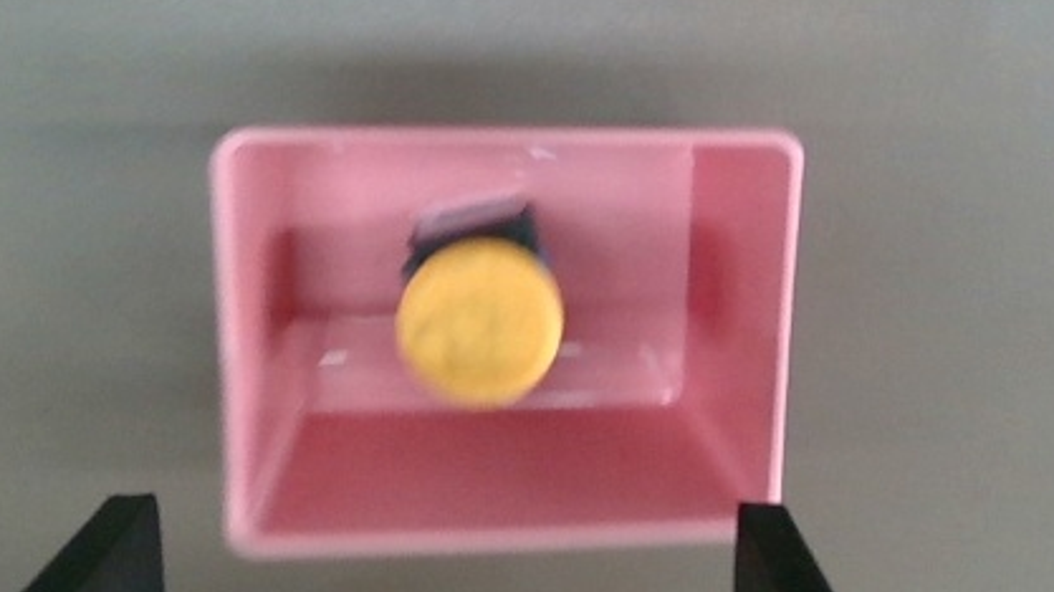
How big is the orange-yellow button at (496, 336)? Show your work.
True span ≈ 4.0 cm
Edge pixels: (424, 263), (540, 380)
Span in pixels = √((540 - 424)² + (380 - 263)²) = 165 px
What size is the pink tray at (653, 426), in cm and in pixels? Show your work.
True span ≈ 14.6 cm
Edge pixels: (221, 341), (787, 341)
Span in pixels = 787 - 221 = 566 px
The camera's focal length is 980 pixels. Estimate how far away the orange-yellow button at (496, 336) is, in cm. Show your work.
Depth = focal length × true span / span in pixels = 980 × 4.0 / 165 = 23.8 cm
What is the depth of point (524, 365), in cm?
23.5
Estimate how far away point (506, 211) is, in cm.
30.6
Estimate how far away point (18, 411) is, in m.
0.304
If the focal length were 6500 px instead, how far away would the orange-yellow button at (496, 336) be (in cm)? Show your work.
Depth = focal length × true span / span in pixels = 6500 × 4.0 / 165 = 157.6 cm
